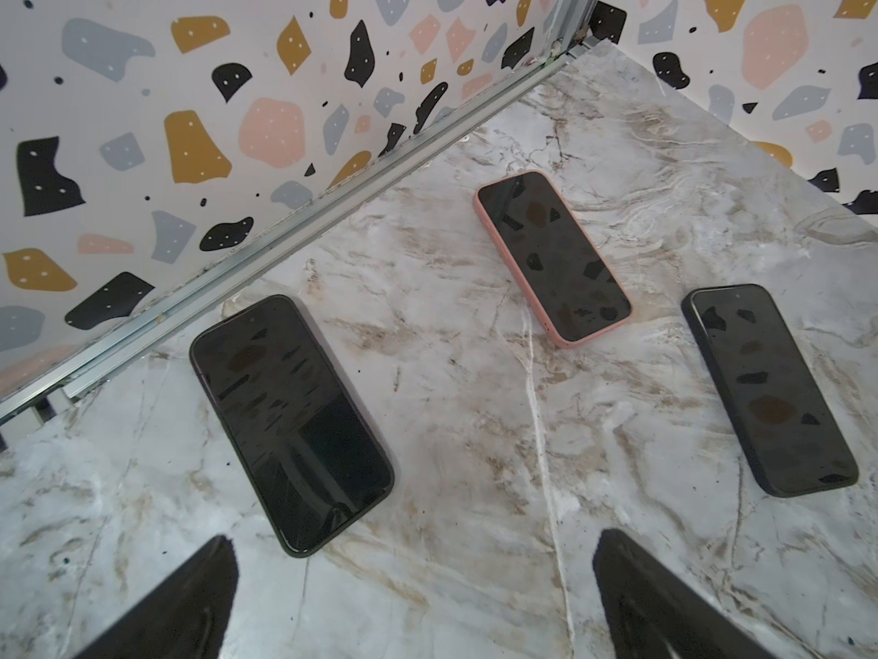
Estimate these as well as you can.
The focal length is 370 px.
If this image is rotated 90 degrees counterclockwise, would the pink-cased phone at 558,339 end up below or above the gripper?
Above.
If you read the photo like a line of Hebrew text, does the black phone case at 759,472 come after or before the middle?
Before.
